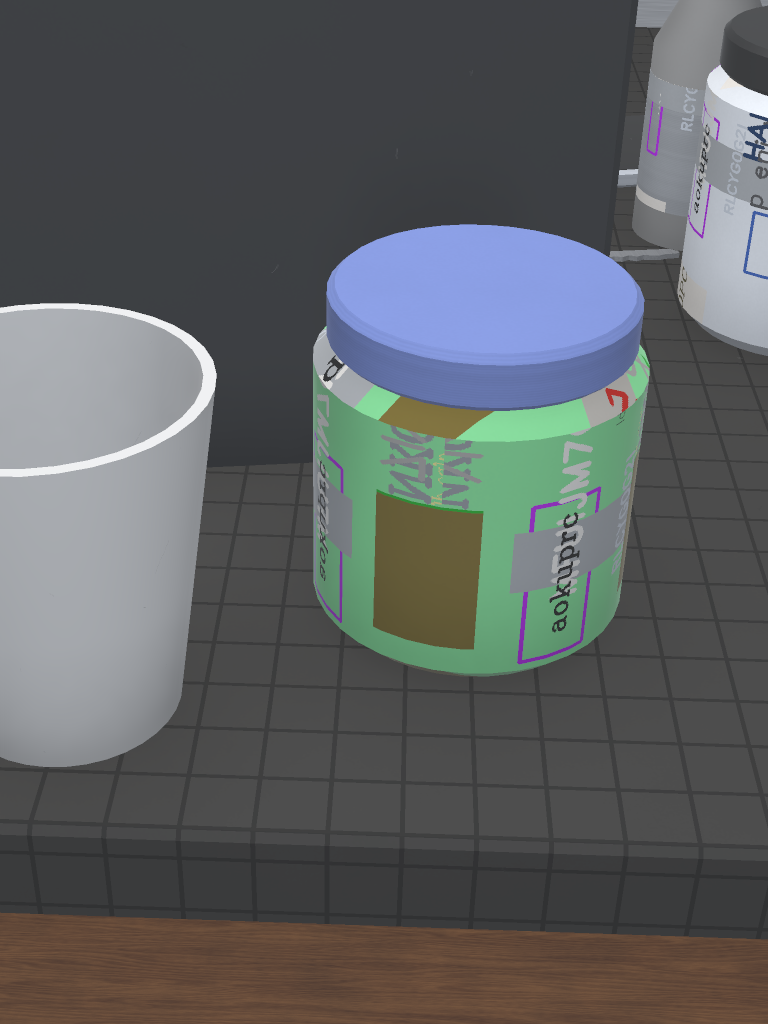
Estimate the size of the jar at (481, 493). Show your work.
True size ≈ 11.9 cm
Opposite edges: (481, 225), (481, 676)
Apparent size = 676 - 225 = 451 px
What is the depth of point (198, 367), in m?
0.350
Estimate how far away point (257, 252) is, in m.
0.443
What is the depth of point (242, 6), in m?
0.404
